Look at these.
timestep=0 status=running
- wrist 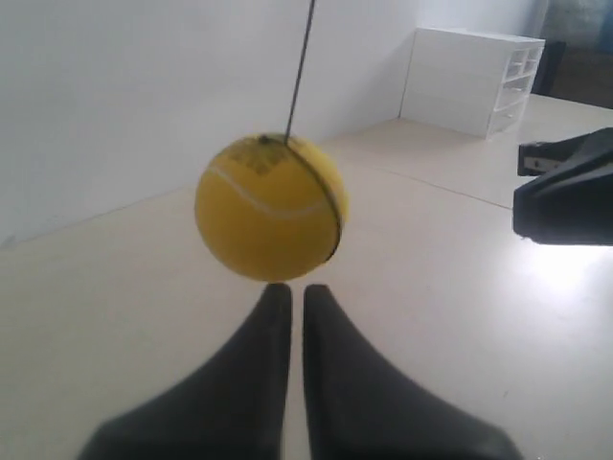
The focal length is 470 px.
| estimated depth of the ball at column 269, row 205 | 12.7 cm |
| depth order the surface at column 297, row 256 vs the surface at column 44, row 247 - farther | the surface at column 44, row 247 |
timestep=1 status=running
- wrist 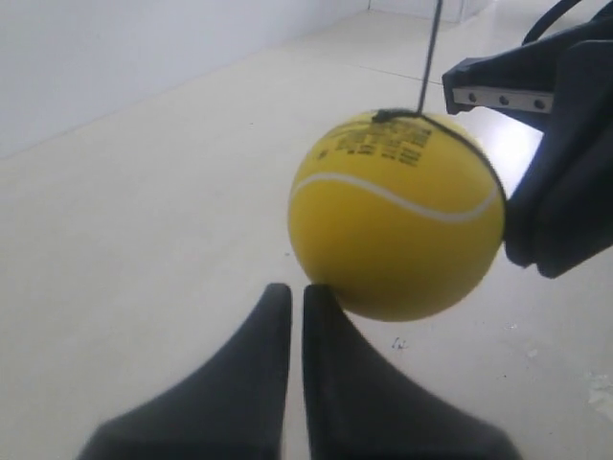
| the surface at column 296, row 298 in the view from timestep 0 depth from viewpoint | 11.2 cm |
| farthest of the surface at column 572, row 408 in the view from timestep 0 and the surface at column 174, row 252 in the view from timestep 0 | the surface at column 174, row 252 in the view from timestep 0 |
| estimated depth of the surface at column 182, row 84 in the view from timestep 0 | 61.4 cm |
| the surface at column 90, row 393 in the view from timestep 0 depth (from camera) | 35.7 cm |
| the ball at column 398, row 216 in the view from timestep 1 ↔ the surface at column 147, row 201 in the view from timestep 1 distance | 39.2 cm |
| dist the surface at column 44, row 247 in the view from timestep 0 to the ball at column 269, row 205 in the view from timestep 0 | 49.3 cm |
